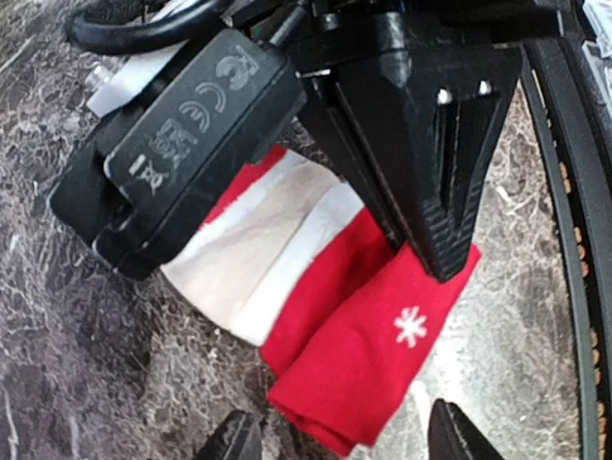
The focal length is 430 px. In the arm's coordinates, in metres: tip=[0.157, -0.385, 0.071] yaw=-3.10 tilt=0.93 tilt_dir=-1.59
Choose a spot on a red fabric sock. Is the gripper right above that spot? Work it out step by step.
Red fabric sock: pixel (341, 391)
Where the gripper would land: (336, 421)
Error right in the image ~ 0.002 m
Error up in the image ~ 0.009 m
Image right, in the arm's axes = (cos(yaw), sin(yaw)) = (cos(-3.10), sin(-3.10)) = (-0.999, -0.042)
Image up, in the arm's axes = (-sin(yaw), cos(yaw)) = (0.042, -0.999)
Move = error right * image right + error up * image up = 0.002 * (-0.999, -0.042) + 0.009 * (0.042, -0.999) = (-0.002, -0.009) m
Target = tip + move = (0.157, -0.385) + (-0.002, -0.009) = (0.155, -0.394) m
Length of the move = sqrt((-0.002)**2 + (-0.009)**2) = 0.009 m
Lined up (within 0.02 m)? 0.009 < 0.02, so yes
